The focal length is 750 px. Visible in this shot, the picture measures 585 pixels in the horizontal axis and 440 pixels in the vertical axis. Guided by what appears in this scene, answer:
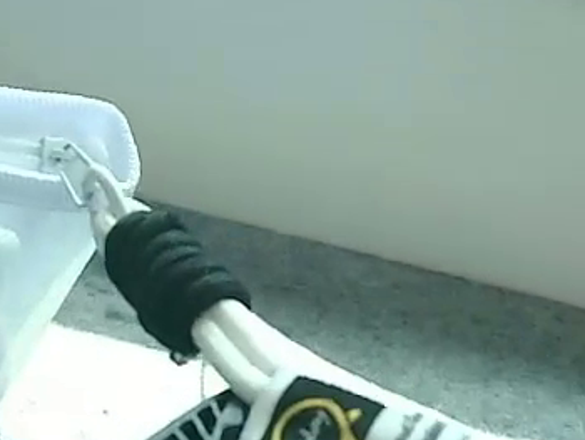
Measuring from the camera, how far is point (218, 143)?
1.523ft

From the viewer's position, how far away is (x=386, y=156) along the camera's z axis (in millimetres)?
451

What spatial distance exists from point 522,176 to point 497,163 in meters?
0.017

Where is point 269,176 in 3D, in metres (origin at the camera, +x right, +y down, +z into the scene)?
(-0.014, -0.027, 0.470)

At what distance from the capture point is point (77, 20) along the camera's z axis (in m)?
0.440

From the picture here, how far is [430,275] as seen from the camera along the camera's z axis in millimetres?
481

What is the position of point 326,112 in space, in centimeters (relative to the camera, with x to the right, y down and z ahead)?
(2.0, -6.2, 44.4)

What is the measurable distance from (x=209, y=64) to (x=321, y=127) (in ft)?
0.242

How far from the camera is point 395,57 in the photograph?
0.423 metres

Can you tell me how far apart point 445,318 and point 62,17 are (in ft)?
0.922

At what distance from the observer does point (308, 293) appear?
17.29 inches

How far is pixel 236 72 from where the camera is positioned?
1.446 feet

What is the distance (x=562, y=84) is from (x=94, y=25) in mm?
264

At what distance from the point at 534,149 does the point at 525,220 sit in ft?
0.150

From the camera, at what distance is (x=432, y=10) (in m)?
0.408

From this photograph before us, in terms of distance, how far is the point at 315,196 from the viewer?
0.472 m

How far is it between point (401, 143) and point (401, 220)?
5.2 centimetres

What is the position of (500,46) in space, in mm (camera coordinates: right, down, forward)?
(113, -94, 411)
